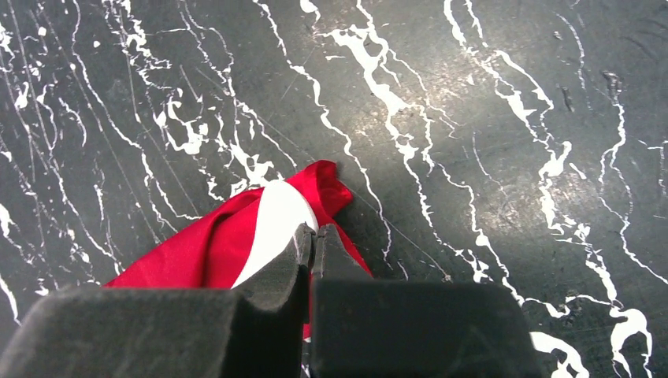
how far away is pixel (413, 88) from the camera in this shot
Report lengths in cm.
20.0cm
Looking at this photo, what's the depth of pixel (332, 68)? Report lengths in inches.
8.2in
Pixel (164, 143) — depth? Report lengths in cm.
24.1cm
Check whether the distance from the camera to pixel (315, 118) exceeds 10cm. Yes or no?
yes
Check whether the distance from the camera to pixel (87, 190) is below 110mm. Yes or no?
no
